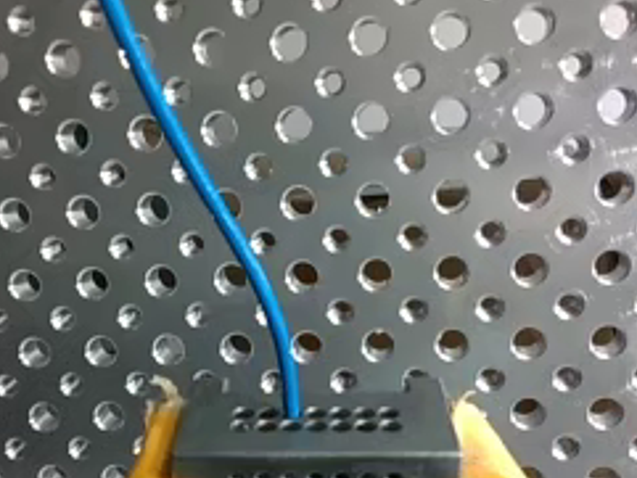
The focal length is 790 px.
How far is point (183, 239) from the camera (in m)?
0.219
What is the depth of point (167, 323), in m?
0.226
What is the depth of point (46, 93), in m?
0.213
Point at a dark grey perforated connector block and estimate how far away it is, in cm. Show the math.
Pixel: (363, 458)
Opposite edges: (175, 447), (458, 447)
Size in the image = 458 - 175 = 283 px
Real size ≈ 4.3 cm
Depth = focal length × real size / size in the image = 790 × 4.3 / 283 = 12.0 cm
